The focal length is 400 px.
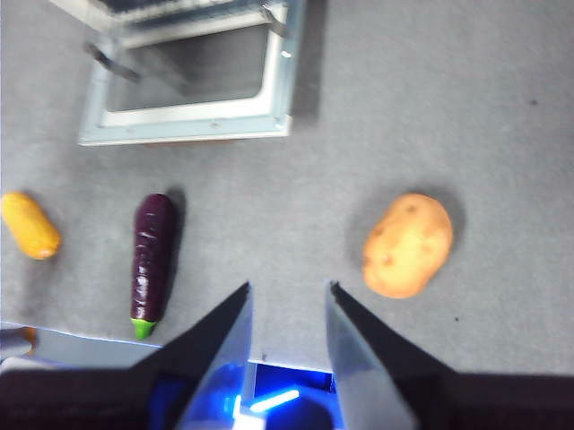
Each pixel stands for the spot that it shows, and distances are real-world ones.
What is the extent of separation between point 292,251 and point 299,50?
0.229 metres

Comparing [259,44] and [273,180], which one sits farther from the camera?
[259,44]

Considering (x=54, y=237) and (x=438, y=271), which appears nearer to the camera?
(x=438, y=271)

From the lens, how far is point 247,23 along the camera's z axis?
0.489 meters

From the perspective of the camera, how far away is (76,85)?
1.980ft

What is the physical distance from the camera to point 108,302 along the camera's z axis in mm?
521

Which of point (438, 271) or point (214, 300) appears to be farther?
point (214, 300)

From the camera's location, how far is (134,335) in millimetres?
497

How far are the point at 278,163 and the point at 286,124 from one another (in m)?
0.062

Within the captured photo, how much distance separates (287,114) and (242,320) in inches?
12.74

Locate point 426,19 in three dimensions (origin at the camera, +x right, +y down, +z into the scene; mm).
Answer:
(132, -195, 406)

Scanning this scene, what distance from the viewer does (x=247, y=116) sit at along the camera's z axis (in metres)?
0.419

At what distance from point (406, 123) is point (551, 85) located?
124 millimetres

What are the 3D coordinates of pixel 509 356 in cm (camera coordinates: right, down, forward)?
(18.0, 11.9, 33.9)

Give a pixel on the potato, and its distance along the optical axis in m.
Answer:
(408, 245), 0.327 m

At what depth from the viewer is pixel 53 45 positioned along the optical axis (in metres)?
0.639

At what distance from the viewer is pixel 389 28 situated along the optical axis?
1.380 feet

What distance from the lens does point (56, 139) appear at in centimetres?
60.4
